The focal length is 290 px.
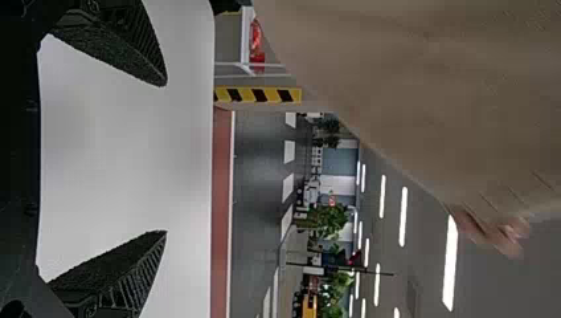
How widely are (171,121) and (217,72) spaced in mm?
1859

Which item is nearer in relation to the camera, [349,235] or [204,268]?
[204,268]

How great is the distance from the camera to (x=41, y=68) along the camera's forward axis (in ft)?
0.67

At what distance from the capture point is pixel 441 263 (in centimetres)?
411.6

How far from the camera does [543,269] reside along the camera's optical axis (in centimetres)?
222.9

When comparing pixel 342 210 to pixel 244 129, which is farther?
pixel 342 210

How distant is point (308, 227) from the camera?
29.468 feet

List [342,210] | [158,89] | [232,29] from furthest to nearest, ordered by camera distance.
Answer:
[342,210] > [232,29] > [158,89]

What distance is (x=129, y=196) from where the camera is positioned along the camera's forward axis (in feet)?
0.98

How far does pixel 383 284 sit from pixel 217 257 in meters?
5.89

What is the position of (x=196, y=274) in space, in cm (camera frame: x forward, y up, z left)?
(46.9, -19.2, 13.8)

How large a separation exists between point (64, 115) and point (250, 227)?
3902 mm

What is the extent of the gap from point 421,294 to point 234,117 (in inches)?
170.69

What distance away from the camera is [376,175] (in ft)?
28.89

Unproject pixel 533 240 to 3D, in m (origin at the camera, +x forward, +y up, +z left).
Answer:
(2.338, -0.681, -2.087)

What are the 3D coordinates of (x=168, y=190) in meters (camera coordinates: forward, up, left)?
(0.374, -0.042, 0.146)

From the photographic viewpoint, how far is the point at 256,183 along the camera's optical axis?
416.8 cm

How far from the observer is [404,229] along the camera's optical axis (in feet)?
19.54

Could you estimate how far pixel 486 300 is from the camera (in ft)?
9.61

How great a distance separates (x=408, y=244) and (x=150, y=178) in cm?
621.7

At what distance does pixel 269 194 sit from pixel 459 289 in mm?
3052

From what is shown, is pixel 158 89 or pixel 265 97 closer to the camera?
pixel 158 89

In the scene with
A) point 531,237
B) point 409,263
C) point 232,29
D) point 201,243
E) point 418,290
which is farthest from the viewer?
point 409,263
